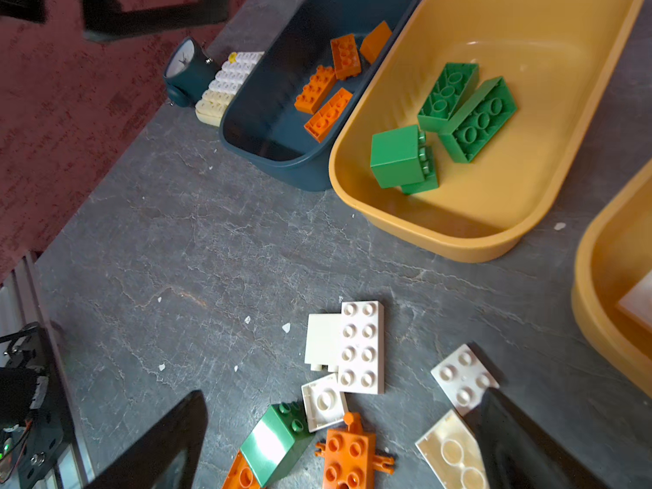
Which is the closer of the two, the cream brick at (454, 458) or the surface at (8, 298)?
The cream brick at (454, 458).
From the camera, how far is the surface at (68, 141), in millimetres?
Approximately 549 millimetres.
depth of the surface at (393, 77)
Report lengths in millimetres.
Approximately 275 millimetres.
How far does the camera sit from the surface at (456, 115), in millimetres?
Approximately 250 millimetres.
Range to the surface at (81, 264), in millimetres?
Approximately 482 millimetres.
